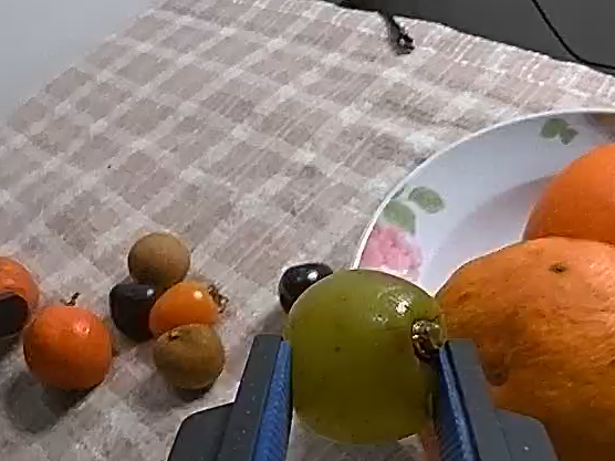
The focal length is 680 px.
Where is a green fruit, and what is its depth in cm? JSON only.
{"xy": [360, 377], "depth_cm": 11.5}
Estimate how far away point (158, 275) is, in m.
0.295
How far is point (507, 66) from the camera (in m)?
0.378
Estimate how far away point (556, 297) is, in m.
0.148
